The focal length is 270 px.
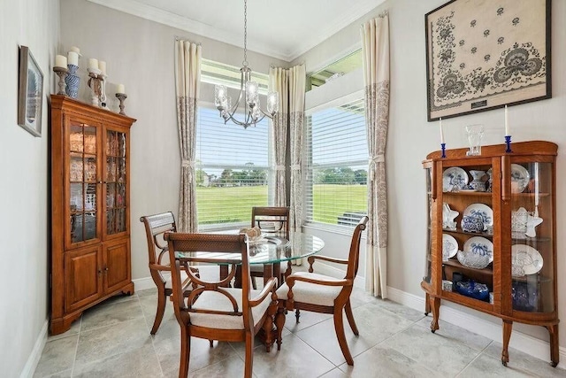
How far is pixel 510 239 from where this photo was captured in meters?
1.95

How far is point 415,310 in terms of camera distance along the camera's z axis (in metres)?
2.79

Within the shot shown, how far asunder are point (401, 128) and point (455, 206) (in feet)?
3.23

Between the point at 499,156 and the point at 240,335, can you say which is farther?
the point at 499,156

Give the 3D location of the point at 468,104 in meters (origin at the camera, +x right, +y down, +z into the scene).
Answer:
(1.62, -0.74, 2.38)

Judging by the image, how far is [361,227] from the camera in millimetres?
1944

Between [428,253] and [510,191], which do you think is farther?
[428,253]

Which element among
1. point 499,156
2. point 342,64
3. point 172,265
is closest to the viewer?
point 172,265

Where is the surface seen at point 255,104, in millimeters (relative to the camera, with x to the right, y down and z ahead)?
(-245, -747, 2396)

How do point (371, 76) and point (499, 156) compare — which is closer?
point (499, 156)

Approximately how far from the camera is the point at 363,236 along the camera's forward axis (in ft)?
11.1

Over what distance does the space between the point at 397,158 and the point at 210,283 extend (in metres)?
2.34

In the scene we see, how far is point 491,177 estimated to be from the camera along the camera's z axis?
6.88ft

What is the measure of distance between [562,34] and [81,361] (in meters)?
4.13

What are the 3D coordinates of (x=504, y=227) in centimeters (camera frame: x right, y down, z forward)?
(159, 28, 195)

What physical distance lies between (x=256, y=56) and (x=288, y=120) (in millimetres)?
1104

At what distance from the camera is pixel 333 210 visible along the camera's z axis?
392 cm

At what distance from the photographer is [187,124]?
11.7 feet

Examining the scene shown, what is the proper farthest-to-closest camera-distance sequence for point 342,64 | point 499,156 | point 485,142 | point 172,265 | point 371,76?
point 342,64, point 371,76, point 485,142, point 499,156, point 172,265

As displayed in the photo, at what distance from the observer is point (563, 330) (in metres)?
1.92

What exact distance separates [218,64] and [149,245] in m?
2.89

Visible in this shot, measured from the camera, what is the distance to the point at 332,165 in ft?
12.9

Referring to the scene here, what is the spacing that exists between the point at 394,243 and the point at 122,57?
3.81 metres
